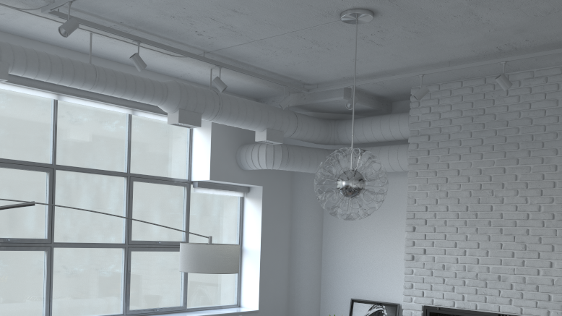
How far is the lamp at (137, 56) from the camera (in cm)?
540.6
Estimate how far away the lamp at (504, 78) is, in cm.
567.0
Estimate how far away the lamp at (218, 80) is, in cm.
612.3
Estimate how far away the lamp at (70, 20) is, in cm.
454.6
